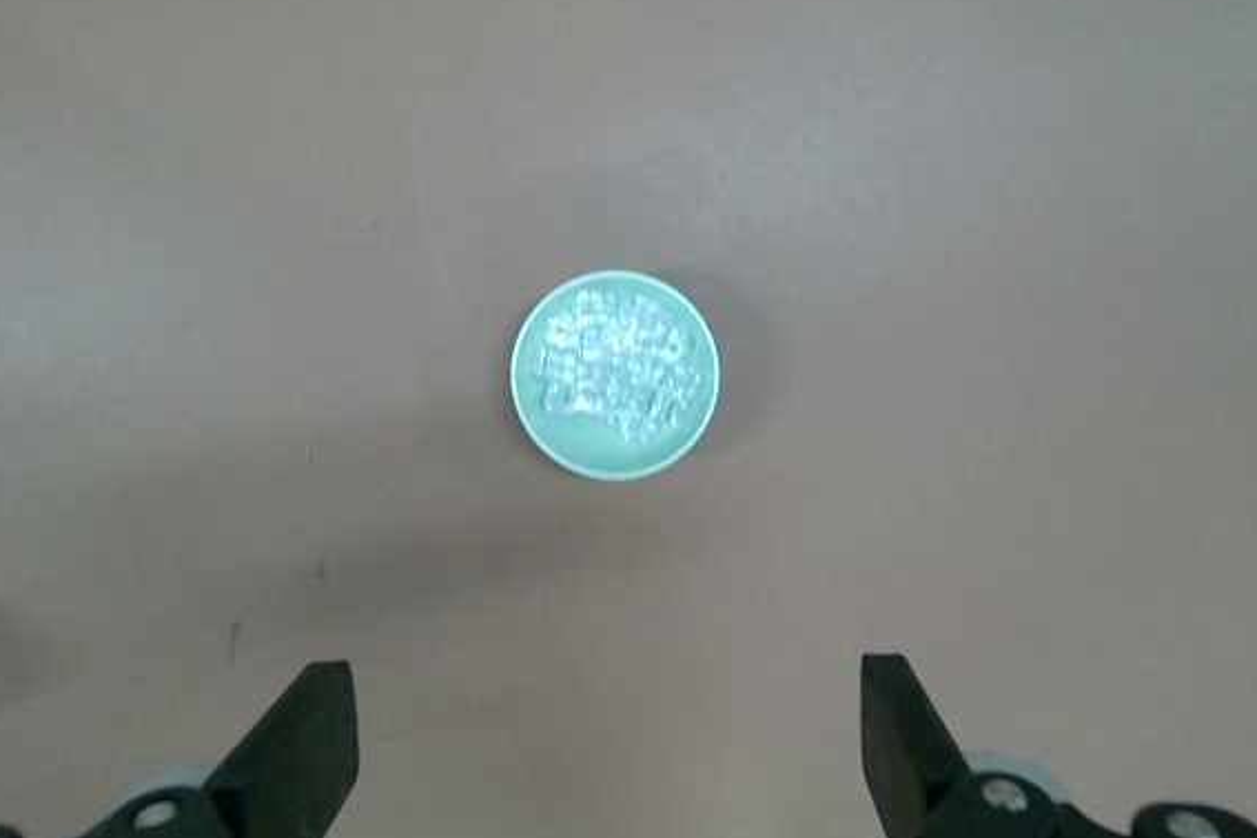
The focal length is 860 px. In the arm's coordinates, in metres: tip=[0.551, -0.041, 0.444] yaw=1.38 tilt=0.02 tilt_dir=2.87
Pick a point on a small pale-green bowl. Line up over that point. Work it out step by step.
Small pale-green bowl: at (584, 446)
Spot straight below the gripper: (642, 390)
Offset right in the picture ≈ -0.040 m
Offset up in the picture ≈ -0.037 m
Picture right, in the arm's axes = (cos(yaw), sin(yaw)) = (cos(1.38), sin(1.38)) = (0.190, 0.982)
Picture up, in the arm's axes = (-sin(yaw), cos(yaw)) = (-0.982, 0.190)
Move = offset right × picture right + offset up × picture up = -0.040 × (0.190, 0.982) + (-0.037) × (-0.982, 0.190) = (0.029, -0.046) m
Target = tip + move = (0.551, -0.041) + (0.029, -0.046) = (0.580, -0.087) m
Length of the move = √(0.029² + (-0.046)²) = 0.054 m
Lined up before the move (within 0.02 m)? 0.054 ≥ 0.02, so no
